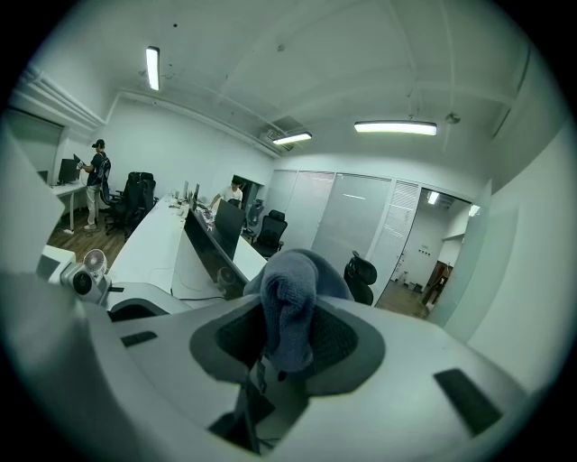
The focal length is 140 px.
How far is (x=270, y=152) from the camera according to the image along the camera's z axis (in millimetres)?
3890

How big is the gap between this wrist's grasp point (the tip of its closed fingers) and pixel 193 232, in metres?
0.334

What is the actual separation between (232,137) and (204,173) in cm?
129.7

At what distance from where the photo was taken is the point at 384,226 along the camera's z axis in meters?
1.994

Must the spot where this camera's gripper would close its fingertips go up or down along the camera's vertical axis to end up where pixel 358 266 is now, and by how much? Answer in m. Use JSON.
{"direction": "down", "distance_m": 0.226}

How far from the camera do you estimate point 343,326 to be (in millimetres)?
65

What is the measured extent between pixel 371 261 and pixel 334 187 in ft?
5.439

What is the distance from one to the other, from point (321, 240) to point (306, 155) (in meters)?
2.300

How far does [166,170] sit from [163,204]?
5.130ft

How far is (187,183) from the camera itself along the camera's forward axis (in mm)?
2481

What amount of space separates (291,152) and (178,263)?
4245 mm

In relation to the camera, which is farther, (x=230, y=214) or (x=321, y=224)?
(x=321, y=224)

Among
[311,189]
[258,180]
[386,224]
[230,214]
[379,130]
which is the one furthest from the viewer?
[258,180]

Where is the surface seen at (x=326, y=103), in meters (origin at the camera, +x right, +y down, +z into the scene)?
(0.806, -2.562, 2.151)

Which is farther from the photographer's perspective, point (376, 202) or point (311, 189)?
point (311, 189)

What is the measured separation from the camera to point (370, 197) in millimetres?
2198

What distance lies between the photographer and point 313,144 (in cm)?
325.0

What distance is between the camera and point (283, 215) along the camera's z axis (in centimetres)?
278.2

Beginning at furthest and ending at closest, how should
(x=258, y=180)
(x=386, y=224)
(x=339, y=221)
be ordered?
1. (x=258, y=180)
2. (x=339, y=221)
3. (x=386, y=224)

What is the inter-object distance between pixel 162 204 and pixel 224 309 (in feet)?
9.252

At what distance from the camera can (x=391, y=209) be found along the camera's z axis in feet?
6.321

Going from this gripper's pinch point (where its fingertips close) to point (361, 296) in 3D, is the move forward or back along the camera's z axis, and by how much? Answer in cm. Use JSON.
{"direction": "forward", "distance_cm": 68.6}

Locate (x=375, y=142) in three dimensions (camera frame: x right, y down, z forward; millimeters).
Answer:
(1720, -1684, 2126)

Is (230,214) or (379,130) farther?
(379,130)

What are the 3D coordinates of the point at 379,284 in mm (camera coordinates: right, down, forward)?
(1532, 945, 1931)

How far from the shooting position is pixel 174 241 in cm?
99.8

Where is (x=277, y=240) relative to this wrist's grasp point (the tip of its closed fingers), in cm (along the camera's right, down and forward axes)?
(-19.9, 19.3, 260.5)
